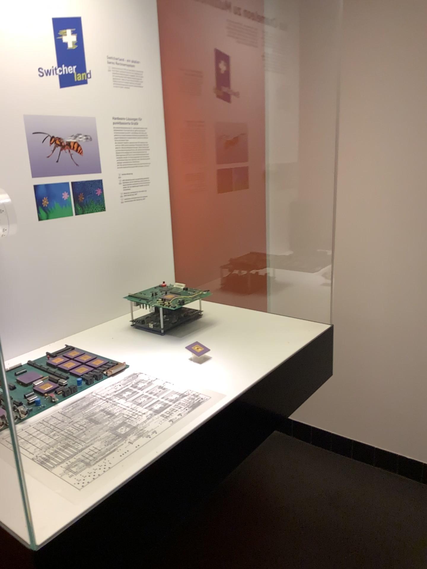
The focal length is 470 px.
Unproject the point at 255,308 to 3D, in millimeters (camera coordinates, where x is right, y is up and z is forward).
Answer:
(141, -100, 1538)

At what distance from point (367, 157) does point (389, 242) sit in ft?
1.10

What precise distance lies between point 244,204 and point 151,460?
1.37m

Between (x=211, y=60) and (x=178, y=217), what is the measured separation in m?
0.58

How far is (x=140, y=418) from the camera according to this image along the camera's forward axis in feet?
2.87

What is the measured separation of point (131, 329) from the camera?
134 centimetres

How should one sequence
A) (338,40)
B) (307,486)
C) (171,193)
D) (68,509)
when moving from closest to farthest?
(68,509), (338,40), (171,193), (307,486)

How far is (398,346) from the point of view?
74.6 inches

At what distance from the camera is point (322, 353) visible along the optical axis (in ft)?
4.17

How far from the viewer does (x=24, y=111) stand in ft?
3.57

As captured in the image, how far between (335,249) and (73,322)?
1150 mm

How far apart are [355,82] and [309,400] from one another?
4.53ft

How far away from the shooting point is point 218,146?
178 cm

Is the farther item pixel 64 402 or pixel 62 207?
pixel 62 207

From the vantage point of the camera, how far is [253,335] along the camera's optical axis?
1230 millimetres

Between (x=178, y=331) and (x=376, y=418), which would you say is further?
(x=376, y=418)

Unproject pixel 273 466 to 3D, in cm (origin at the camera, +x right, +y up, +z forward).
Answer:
(27, -83, 208)

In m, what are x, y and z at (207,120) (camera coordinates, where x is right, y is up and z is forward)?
(-0.02, 0.57, 1.71)

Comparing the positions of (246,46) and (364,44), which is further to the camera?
(246,46)

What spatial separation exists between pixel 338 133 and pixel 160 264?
90 centimetres

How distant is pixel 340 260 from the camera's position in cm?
197

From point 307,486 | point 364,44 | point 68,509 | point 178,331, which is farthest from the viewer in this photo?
point 307,486

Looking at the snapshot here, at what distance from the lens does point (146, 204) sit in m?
1.48
